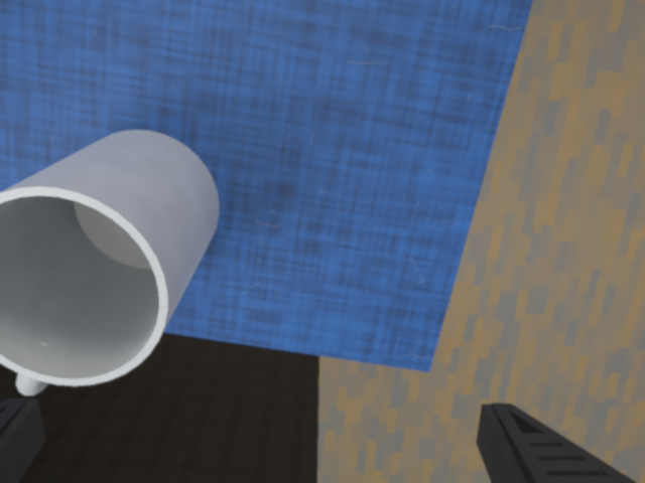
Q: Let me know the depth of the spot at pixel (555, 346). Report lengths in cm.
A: Approx. 129.7 centimeters.
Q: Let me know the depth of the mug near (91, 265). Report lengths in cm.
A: Approx. 29.0 centimeters.
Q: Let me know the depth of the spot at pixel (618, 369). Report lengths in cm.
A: Approx. 131.7 centimeters.
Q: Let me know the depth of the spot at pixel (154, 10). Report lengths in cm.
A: Approx. 26.7 centimeters.
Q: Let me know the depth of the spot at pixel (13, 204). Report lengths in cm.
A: Approx. 22.4 centimeters.
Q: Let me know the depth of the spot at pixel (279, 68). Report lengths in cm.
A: Approx. 27.6 centimeters.
